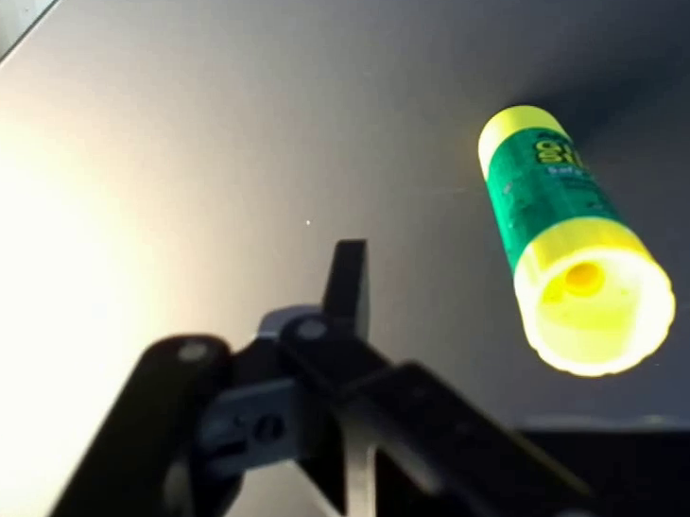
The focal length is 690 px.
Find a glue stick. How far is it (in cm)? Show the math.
Location: (592, 283)
Edge pixels: (513, 276), (612, 206)
Apparent size = √((612 − 513)² + (276 − 206)²) = 121 px
Actual size ≈ 2.8 cm
Distance = focal length × actual size ÷ apparent size = 690 × 2.8 ÷ 121 = 16.0 cm
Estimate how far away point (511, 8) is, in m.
0.233
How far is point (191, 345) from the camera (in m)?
0.109
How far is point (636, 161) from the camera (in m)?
0.254
